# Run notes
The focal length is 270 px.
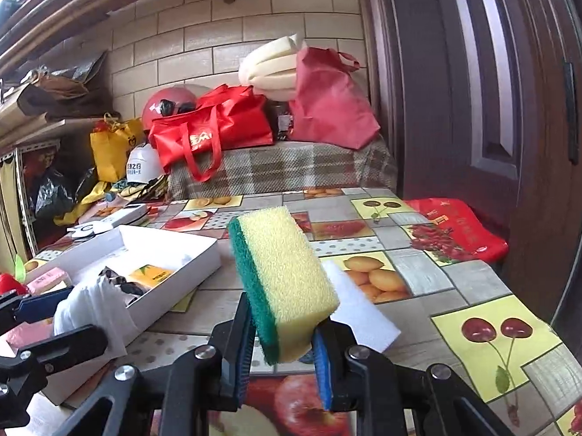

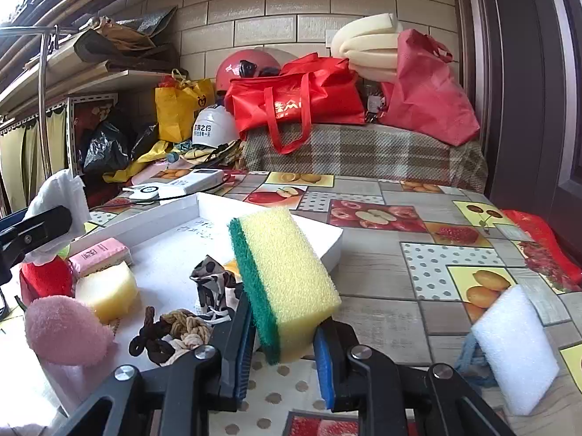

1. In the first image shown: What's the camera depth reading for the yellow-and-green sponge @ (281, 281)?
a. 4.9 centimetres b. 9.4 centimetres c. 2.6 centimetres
b
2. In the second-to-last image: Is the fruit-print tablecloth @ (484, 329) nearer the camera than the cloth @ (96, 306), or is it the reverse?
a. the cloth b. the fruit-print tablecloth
a
